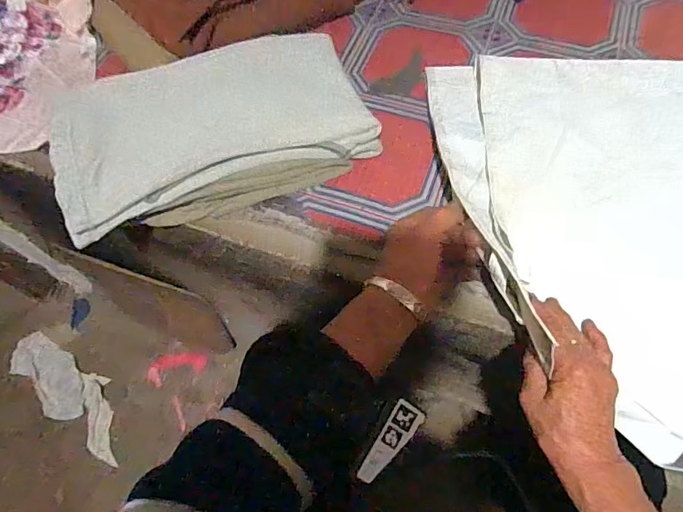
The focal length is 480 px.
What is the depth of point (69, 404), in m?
0.989
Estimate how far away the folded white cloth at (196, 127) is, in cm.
52.3
